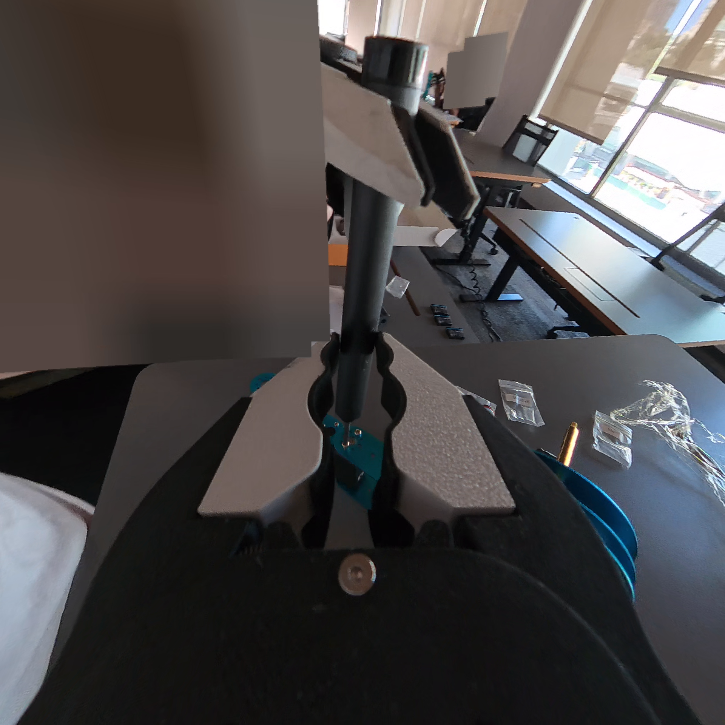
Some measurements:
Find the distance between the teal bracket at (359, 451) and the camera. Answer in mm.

around 208mm

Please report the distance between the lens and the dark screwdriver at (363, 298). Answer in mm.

around 119mm

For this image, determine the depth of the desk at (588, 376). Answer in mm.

around 403mm

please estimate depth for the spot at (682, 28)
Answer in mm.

around 2571mm

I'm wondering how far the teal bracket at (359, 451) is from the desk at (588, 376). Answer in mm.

around 362mm

